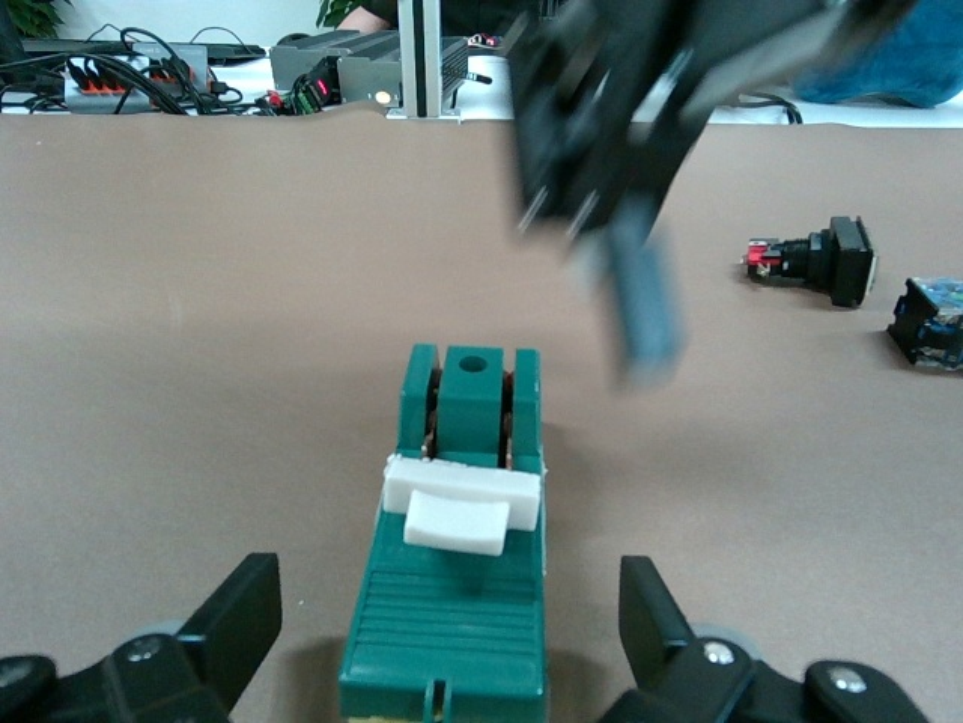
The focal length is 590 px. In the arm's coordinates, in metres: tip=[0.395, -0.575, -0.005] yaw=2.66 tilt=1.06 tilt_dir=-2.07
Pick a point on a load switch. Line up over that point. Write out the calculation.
Load switch: pixel (452, 580)
Going straight down, the gripper lands at: (449, 588)
Error right in the image ≈ 0.002 m
Error up in the image ≈ -0.017 m
Image right, in the arm's axes = (cos(yaw), sin(yaw)) = (cos(2.66), sin(2.66)) = (-0.886, 0.463)
Image up, in the arm's axes = (-sin(yaw), cos(yaw)) = (-0.463, -0.886)
Move = error right · image right + error up · image up = 0.002 · (-0.886, 0.463) + (-0.017) · (-0.463, -0.886) = (0.006, 0.016) m
Target = tip + move = (0.395, -0.575) + (0.006, 0.016) = (0.401, -0.559) m
Distance to move = √(0.006² + 0.016²) = 0.017 m
Lined up before the move (within 0.02 m)? 0.017 < 0.02, so yes
